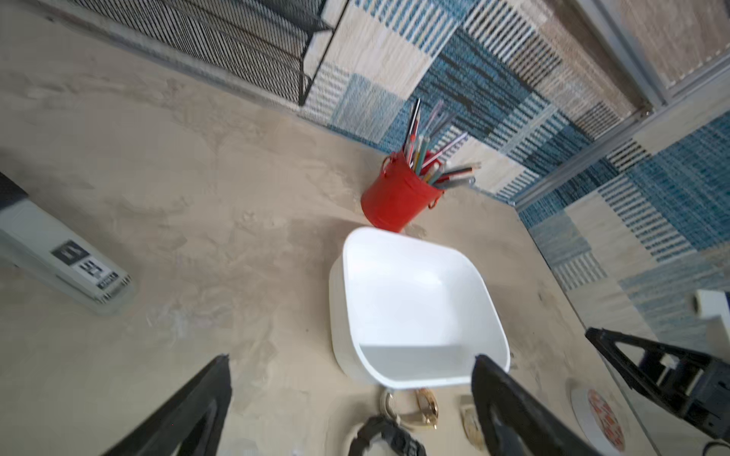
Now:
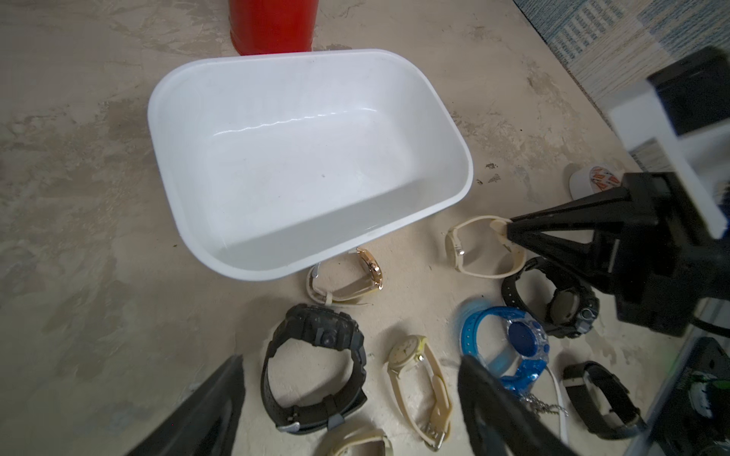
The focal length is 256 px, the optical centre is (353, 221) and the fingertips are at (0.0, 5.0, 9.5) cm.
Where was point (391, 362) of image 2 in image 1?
out of view
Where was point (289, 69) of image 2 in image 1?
[408, 246]
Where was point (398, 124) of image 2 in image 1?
[453, 298]
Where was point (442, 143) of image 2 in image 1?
[484, 325]
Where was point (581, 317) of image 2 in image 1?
out of view
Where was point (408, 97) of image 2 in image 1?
[465, 284]
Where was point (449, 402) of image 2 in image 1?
out of view
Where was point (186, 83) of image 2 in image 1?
[364, 236]
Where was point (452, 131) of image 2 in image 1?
[495, 320]
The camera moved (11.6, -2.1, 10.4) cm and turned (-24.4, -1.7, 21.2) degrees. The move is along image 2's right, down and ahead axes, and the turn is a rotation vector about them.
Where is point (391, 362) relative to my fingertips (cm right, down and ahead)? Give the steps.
In image 1: out of view, so can't triangulate
Estimated depth ≈ 20.3 cm
Right of the camera ≈ 3.0 cm
Down from the camera ≈ 10.5 cm
From the fingertips = (right, down, depth) − fingertips = (3.0, 10.5, 20.3) − (0.0, 5.0, 9.5) = (3.0, 5.5, 10.8) cm
Between the fingers? no
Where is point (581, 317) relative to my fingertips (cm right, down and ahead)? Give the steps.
In image 1: out of view, so can't triangulate
Estimated depth ≈ 23.4 cm
Right of the camera ≈ 21.0 cm
Down from the camera ≈ 8.3 cm
From the fingertips = (right, down, depth) − fingertips = (21.0, 8.3, 23.4) − (0.0, 5.0, 9.5) = (21.0, 3.3, 13.9) cm
Between the fingers? no
